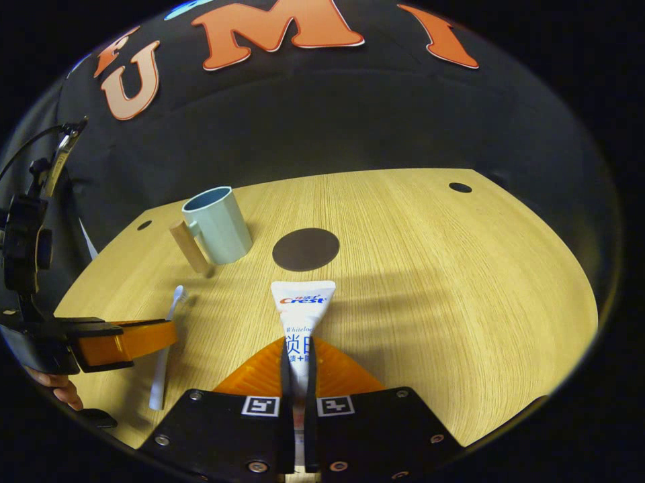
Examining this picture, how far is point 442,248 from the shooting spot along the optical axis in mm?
250

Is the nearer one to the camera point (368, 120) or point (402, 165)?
point (368, 120)

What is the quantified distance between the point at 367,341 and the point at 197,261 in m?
0.219

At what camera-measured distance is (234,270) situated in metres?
0.268

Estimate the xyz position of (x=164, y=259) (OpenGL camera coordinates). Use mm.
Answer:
(-283, -35, -312)

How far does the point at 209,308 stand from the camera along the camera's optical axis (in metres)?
0.215

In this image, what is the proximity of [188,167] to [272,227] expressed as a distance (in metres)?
0.375

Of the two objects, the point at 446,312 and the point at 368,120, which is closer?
the point at 446,312

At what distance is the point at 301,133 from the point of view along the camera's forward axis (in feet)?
1.393

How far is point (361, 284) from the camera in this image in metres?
0.224

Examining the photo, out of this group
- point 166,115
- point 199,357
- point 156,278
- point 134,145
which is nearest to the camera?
point 199,357

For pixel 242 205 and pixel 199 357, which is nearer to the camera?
pixel 199 357

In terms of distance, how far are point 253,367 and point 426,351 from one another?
14.4 cm

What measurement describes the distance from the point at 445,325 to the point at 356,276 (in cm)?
11.6

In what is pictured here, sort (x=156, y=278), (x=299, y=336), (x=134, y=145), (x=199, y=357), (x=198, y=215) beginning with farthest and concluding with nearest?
(x=134, y=145)
(x=156, y=278)
(x=198, y=215)
(x=199, y=357)
(x=299, y=336)

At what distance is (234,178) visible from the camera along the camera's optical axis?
51.2 centimetres

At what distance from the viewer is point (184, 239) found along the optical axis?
0.697 ft

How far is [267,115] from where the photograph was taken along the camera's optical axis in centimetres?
38.5

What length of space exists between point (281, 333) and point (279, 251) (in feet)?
0.436

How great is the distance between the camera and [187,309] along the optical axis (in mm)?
214

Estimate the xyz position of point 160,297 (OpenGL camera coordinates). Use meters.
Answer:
(-0.231, -0.092, -0.234)

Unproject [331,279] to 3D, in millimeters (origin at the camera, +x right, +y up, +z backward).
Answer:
(11, -48, -235)

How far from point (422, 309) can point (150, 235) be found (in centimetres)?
57.3
